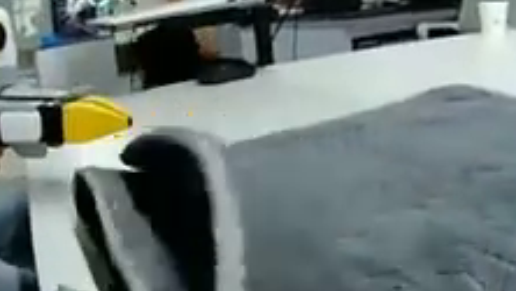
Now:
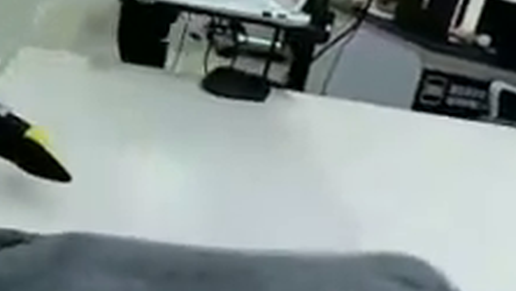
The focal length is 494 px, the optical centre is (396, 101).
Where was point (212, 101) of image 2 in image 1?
[215, 87]
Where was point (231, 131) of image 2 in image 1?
[247, 95]
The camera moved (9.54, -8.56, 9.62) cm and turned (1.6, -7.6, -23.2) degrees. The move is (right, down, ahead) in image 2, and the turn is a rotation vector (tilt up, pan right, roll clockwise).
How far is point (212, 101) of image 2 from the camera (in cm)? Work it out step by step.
Same point in image 1: (215, 87)
Lens distortion: too large to triangulate
Depth by eye: about 63.7 cm
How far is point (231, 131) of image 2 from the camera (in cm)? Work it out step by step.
Same point in image 1: (247, 95)
Lens distortion: too large to triangulate
Depth by eye: about 55.7 cm
